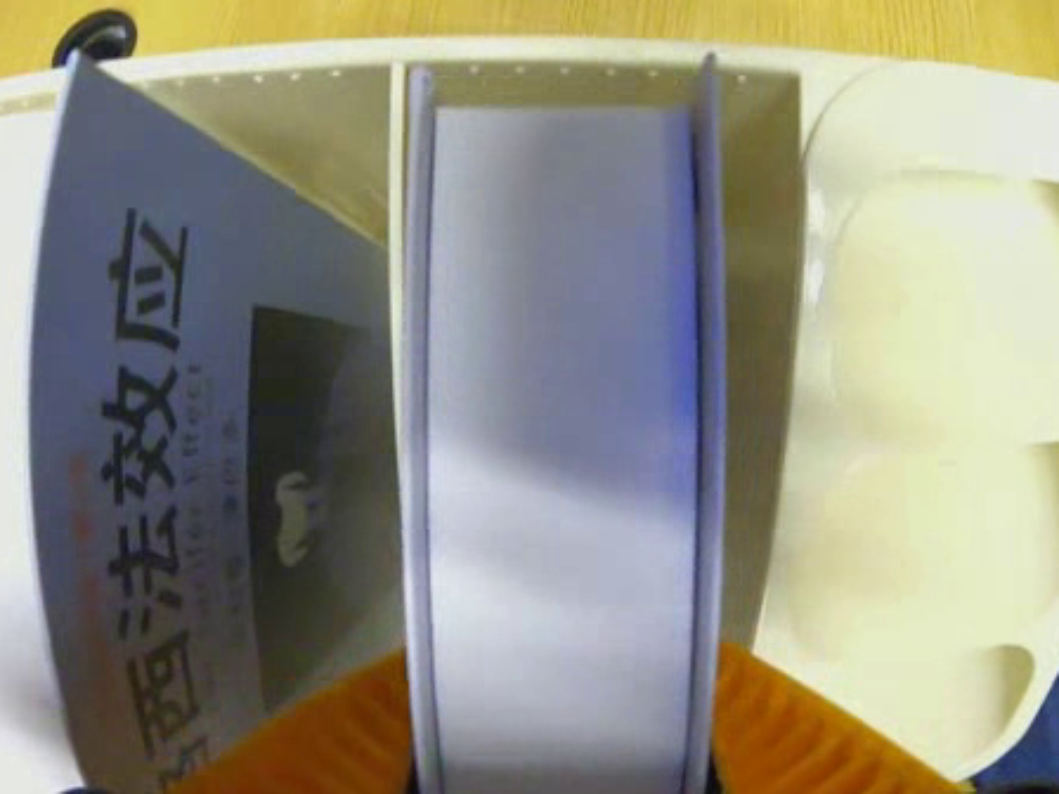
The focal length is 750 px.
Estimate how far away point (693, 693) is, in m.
0.088
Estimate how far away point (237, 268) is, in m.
0.132
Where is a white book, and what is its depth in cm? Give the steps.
Pixel: (554, 230)
Opposite edges: (405, 545), (717, 541)
Size in pixels = √((717 − 405)² + (545 − 541)²) = 312 px
Real size ≈ 4.0 cm
Depth = focal length × real size / size in pixels = 750 × 4.0 / 312 = 9.6 cm
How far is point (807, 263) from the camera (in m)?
0.139
